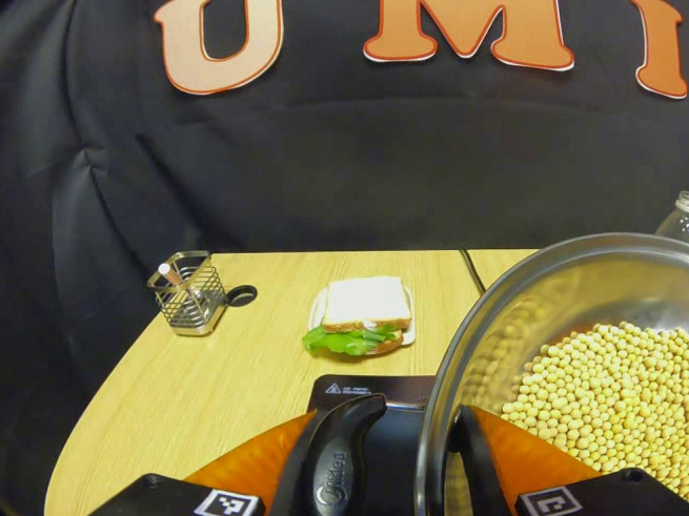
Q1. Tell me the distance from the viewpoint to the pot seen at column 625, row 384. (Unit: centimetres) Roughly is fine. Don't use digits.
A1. fourteen centimetres

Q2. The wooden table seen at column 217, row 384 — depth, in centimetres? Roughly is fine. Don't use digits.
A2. thirty-six centimetres

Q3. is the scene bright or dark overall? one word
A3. Bright

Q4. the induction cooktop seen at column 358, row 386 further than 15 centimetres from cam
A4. yep

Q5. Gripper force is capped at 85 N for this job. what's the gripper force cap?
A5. 85 N

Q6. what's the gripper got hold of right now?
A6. It's gripping the black handle of a metal pan that has yellowish beans in it.

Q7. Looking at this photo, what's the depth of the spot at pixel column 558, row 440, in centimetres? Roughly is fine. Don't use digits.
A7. thirteen centimetres

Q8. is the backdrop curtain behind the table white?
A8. No, the curtain behind the table is black.

